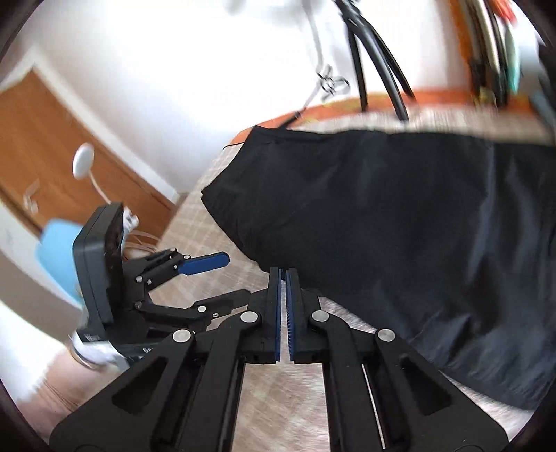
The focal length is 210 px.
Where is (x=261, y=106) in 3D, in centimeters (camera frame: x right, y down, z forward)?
(-4.5, -28.6, 48.8)

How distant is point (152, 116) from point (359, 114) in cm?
87.3

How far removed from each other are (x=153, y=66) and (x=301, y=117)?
52.4 cm

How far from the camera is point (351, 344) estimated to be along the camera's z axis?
64mm

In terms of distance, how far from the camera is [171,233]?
42.4cm

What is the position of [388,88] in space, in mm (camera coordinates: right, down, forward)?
(137, -165, 207)

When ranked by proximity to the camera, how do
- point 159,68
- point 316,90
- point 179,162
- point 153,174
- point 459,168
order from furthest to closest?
point 153,174
point 179,162
point 159,68
point 316,90
point 459,168

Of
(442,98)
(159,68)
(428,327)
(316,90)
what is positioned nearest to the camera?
(428,327)

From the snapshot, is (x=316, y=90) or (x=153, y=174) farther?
(x=153, y=174)

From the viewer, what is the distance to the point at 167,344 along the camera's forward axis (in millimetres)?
61

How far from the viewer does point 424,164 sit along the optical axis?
6.92 inches

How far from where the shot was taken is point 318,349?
0.068m

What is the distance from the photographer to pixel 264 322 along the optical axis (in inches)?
3.22

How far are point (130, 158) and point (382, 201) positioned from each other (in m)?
1.686

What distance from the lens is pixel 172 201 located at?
1.608m

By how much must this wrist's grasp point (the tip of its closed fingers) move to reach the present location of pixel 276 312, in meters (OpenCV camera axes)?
(-0.002, 0.004, -0.041)

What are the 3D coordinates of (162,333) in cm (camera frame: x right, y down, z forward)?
(-9.1, 8.9, 13.4)

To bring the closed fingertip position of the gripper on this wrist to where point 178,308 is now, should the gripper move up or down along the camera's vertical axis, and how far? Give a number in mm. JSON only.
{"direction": "down", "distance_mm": 39}

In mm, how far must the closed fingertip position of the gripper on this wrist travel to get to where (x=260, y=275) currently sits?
103

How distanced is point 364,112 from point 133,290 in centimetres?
38.8

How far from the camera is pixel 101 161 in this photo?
1.070 metres

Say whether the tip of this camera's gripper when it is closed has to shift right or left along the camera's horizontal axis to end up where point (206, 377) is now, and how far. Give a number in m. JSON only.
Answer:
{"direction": "left", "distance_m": 0.023}

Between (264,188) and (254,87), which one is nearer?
(264,188)

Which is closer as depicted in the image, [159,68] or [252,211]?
[252,211]

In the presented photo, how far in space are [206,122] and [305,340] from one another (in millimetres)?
740

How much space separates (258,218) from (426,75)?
0.350m

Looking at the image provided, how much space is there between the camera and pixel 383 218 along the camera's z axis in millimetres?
173
